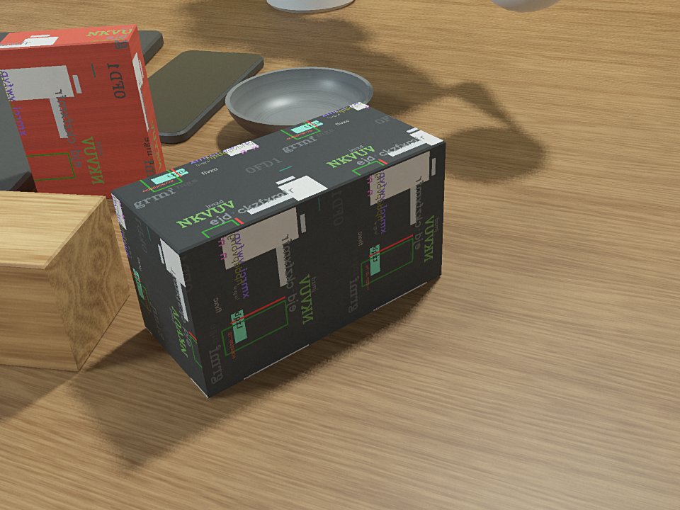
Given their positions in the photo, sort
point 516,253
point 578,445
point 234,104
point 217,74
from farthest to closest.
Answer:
point 217,74
point 234,104
point 516,253
point 578,445

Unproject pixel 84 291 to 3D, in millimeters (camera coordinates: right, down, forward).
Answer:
(-109, 16, 323)

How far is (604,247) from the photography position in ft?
1.25

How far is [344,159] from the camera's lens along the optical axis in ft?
1.04

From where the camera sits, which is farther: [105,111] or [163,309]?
[105,111]

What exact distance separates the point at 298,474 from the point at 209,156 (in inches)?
5.43

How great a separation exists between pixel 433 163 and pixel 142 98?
18.1cm

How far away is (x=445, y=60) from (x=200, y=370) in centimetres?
39.4

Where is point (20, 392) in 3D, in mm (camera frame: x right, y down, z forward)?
(-133, 57, 314)

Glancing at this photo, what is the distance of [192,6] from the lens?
30.17 inches

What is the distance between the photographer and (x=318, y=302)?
1.050ft

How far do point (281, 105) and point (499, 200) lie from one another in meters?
0.19

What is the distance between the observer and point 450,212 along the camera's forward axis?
0.41 meters

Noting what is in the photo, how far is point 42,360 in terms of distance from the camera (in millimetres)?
322

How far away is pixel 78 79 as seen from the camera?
0.40 m

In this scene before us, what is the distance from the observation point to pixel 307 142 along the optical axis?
331 mm

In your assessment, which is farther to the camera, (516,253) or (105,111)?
(105,111)
